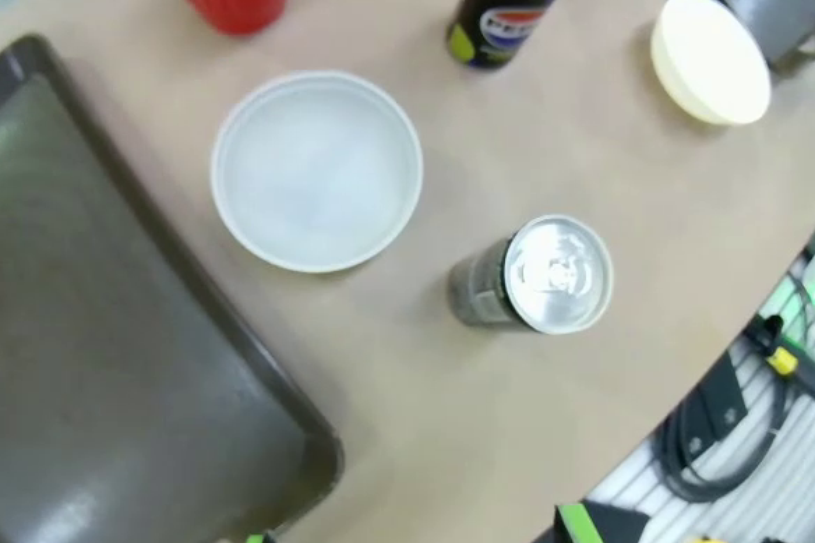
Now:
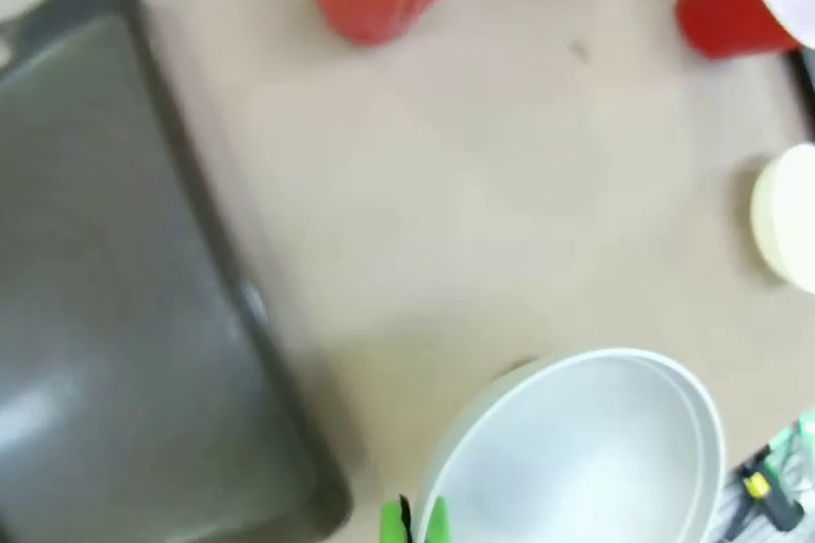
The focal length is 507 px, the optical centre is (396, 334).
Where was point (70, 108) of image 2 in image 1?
[14, 161]
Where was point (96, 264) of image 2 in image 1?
[61, 285]
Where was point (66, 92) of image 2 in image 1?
[8, 150]
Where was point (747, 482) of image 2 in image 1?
[772, 361]
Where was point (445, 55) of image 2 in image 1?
[321, 21]
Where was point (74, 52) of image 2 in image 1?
[9, 116]
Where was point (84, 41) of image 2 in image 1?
[15, 105]
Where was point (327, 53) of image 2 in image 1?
[218, 51]
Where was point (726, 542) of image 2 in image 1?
[774, 432]
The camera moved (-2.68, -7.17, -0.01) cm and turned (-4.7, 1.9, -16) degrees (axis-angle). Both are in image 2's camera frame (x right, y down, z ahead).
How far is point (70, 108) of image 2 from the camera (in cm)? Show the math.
Match in image 1: (14, 161)
Lens distortion: too large to triangulate
Estimated depth ≈ 24.6 cm
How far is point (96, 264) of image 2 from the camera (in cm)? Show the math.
Match in image 1: (61, 285)
Lens distortion: too large to triangulate
Estimated depth ≈ 26.4 cm
